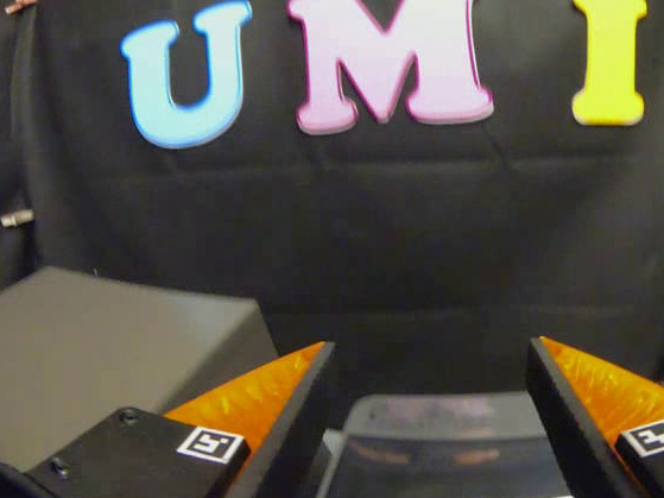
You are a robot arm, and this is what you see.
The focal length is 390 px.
1. how far is the surface at (203, 441) from the surface at (208, 402) in real life
I'd say 27 mm.
2. what's the gap in depth from the surface at (595, 449) to the surface at (208, 402)
My estimate is 43 mm.
3. How far away from the viewer does the surface at (251, 449) sit?
It's about 85 mm away.
4. If I'm looking through this camera, how far away is the surface at (653, 411)?
I'd say 69 mm.
5. Camera-to-surface at (203, 441) range?
The camera is 81 mm from the surface at (203, 441).
6. Give me the direct distance from the surface at (653, 411) to the surface at (595, 449).
Best guess: 25 mm.
